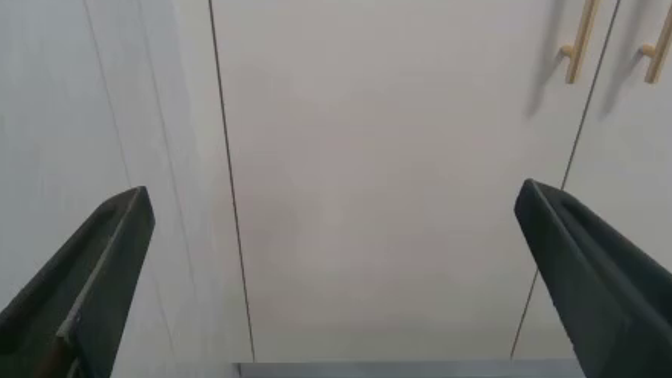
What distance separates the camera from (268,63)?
20.28 inches

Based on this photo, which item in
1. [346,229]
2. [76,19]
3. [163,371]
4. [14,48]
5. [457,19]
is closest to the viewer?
[14,48]

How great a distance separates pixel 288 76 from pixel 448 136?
191mm

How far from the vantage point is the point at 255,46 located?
1.657 ft

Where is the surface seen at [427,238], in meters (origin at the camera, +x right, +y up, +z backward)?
(0.116, -0.064, -0.646)

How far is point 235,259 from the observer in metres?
0.64

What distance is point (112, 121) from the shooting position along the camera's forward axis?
29.1 cm

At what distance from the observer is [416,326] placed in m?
0.73

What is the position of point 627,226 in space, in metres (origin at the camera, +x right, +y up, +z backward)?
(0.377, -0.049, -0.668)

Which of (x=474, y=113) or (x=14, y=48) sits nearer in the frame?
(x=14, y=48)

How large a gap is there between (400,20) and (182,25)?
0.21m

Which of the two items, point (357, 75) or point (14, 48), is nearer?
point (14, 48)

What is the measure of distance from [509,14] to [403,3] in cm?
10.7

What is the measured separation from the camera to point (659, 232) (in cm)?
67.6

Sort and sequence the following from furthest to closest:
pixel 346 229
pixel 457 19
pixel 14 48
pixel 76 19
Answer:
pixel 346 229 > pixel 457 19 > pixel 76 19 > pixel 14 48

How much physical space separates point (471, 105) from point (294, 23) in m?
0.21

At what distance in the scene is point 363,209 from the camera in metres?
0.61

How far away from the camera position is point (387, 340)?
2.442 ft

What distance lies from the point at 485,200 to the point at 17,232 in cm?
53.0

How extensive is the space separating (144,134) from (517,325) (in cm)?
61.9

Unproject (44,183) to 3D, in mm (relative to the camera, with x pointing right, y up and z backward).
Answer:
(-132, 3, -214)

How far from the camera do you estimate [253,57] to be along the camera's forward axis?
0.51 m

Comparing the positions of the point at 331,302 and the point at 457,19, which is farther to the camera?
the point at 331,302
